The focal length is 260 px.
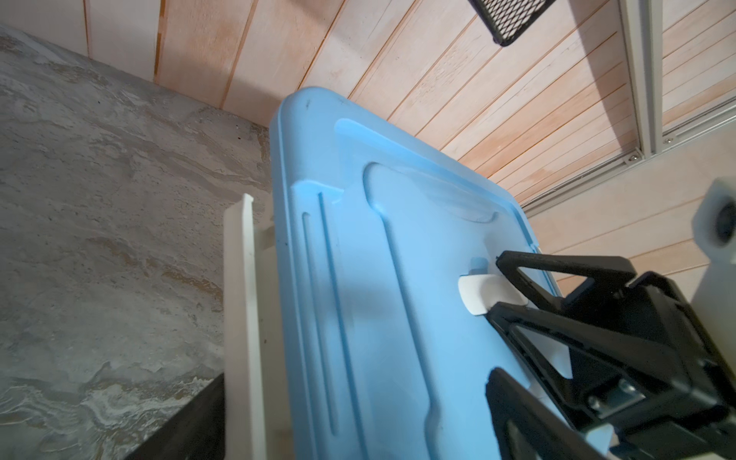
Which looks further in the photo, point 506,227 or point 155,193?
point 506,227

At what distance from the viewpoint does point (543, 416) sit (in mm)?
69

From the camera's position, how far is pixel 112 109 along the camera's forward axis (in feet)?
0.805

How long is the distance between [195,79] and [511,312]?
0.371 m

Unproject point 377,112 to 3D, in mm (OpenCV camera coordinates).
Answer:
(26, -175, 388)

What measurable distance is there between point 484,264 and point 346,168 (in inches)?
5.21

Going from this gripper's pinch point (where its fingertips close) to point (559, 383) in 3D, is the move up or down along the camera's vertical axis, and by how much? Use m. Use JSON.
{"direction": "down", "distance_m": 0.032}

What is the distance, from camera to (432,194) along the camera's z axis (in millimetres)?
196

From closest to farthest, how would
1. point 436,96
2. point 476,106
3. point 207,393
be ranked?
point 207,393 → point 436,96 → point 476,106

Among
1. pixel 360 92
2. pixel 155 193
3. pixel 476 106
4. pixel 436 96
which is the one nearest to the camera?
pixel 155 193

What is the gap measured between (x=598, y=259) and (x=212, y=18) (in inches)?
15.07

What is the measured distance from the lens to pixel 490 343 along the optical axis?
0.156 metres

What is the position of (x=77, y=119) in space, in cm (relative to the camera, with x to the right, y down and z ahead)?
(-24.6, -9.6, 22.4)

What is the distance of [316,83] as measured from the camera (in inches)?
12.94

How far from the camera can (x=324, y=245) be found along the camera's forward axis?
0.354 feet

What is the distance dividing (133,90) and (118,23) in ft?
0.172

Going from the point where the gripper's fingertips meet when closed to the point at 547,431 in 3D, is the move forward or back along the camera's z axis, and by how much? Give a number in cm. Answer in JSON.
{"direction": "back", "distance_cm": 3.0}

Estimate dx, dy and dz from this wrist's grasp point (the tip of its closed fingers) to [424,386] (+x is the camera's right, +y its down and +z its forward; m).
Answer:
(0.028, 0.009, 0.016)

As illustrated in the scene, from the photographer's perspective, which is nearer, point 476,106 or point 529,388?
point 529,388

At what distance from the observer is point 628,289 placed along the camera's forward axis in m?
0.171

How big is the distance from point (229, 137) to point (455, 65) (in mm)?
312

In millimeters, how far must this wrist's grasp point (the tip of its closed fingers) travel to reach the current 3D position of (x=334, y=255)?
47

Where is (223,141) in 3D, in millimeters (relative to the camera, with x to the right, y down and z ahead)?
(-163, -107, 308)

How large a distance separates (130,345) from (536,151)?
0.732 metres

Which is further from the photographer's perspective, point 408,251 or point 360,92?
point 360,92

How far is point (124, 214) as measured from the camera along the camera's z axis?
8.55 inches

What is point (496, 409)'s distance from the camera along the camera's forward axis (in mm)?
87
